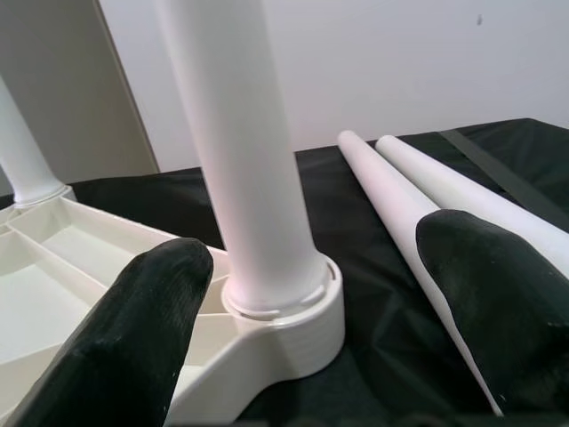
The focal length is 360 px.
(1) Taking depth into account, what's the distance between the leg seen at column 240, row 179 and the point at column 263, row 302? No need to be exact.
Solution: 6 centimeters.
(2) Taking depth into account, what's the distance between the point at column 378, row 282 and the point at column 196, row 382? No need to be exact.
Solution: 13 centimeters.
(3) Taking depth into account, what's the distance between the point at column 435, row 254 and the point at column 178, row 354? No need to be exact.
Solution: 7 centimeters.
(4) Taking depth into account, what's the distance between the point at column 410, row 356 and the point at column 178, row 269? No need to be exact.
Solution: 14 centimeters.
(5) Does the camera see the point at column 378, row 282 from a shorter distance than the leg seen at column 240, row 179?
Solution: No.
